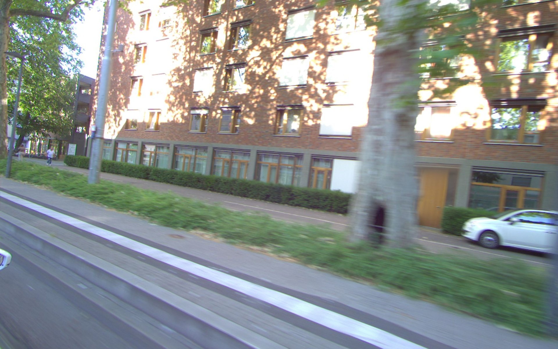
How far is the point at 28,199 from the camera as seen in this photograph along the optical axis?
679 centimetres

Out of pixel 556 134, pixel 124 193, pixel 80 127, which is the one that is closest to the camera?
pixel 124 193

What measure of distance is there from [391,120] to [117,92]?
103 ft

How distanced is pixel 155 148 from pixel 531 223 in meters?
25.5

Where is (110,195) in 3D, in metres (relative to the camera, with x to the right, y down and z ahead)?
(-4.51, 0.33, 7.60)

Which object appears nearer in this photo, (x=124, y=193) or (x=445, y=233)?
(x=124, y=193)

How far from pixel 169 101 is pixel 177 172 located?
7.24 metres

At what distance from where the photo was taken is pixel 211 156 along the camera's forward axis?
2180cm

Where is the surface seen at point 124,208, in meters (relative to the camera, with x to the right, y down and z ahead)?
(-3.82, 0.61, 7.02)

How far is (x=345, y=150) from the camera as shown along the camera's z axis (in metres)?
16.4

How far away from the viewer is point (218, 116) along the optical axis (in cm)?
2158

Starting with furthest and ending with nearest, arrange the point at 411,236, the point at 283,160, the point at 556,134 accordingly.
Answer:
1. the point at 283,160
2. the point at 556,134
3. the point at 411,236

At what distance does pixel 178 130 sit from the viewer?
23.8 m

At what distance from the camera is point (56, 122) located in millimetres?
42562

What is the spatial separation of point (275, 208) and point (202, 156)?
420 inches

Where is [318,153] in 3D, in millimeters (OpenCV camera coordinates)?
(2296, -1688, 17268)

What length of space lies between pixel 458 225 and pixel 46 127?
179 feet

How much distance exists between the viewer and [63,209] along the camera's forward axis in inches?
241

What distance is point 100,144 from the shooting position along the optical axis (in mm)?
8833

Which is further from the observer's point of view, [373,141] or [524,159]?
[524,159]

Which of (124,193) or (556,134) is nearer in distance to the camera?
(124,193)

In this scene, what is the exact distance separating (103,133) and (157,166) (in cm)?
1762

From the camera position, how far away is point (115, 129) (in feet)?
94.3
